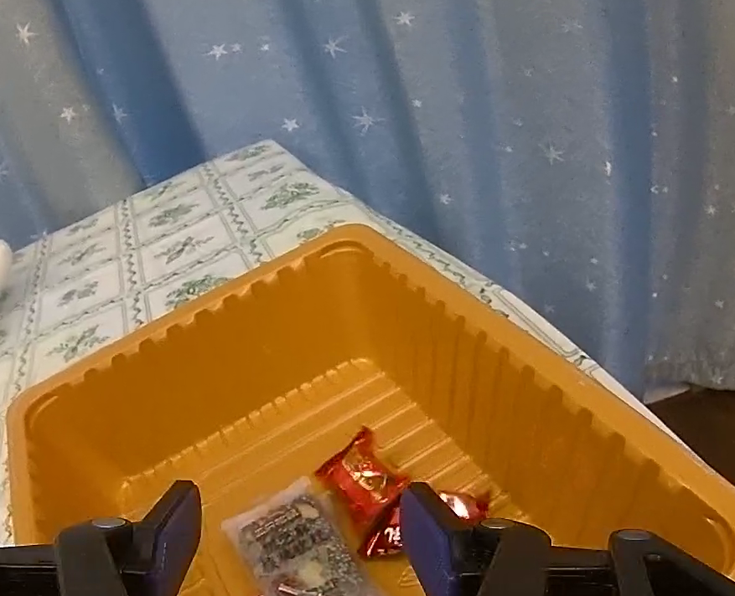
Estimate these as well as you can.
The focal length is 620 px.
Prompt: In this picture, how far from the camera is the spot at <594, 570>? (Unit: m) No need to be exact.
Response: Roughly 0.08 m.

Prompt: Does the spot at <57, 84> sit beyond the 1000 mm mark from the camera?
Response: no

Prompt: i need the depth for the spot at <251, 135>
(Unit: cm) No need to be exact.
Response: Approximately 72 cm.

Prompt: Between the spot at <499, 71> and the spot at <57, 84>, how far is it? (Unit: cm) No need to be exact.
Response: Just about 50 cm.

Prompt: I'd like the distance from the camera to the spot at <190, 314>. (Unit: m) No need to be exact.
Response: Roughly 0.30 m from the viewpoint.

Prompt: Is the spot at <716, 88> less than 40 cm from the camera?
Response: no

